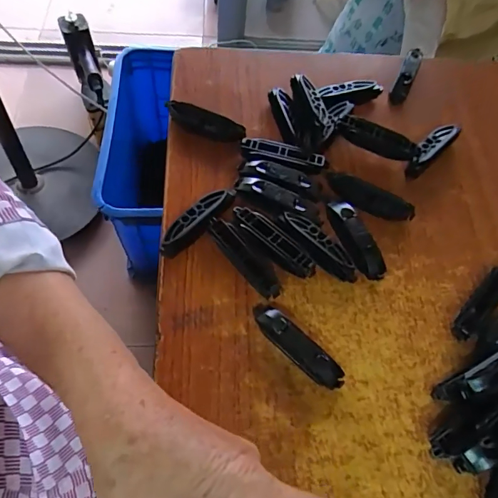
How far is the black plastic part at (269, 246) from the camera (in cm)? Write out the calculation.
Edge pixels: (234, 207), (311, 276)
Actual size: about 8.5 cm
Apparent size = sqrt((311 - 234)^2 + (276 - 207)^2) = 103 px
Focal length: about 430 px
Depth = focal length * actual size / apparent size = 430 * 8.5 / 103 = 35.5 cm
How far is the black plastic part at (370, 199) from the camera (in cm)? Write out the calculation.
Edge pixels: (325, 177), (413, 216)
Actual size: about 8.6 cm
Apparent size = sqrt((413 - 325)^2 + (216 - 177)^2) = 96 px
Depth = focal length * actual size / apparent size = 430 * 8.6 / 96 = 38.5 cm
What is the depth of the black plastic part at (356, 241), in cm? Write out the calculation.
Edge pixels: (332, 201), (380, 279)
Actual size: about 7.7 cm
Apparent size = sqrt((380 - 332)^2 + (279 - 201)^2) = 92 px
Depth = focal length * actual size / apparent size = 430 * 7.7 / 92 = 36.0 cm
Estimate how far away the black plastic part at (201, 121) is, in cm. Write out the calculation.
Edge pixels: (165, 106), (245, 136)
Actual size: about 8.2 cm
Apparent size = sqrt((245 - 165)^2 + (136 - 106)^2) = 85 px
Depth = focal length * actual size / apparent size = 430 * 8.2 / 85 = 41.5 cm
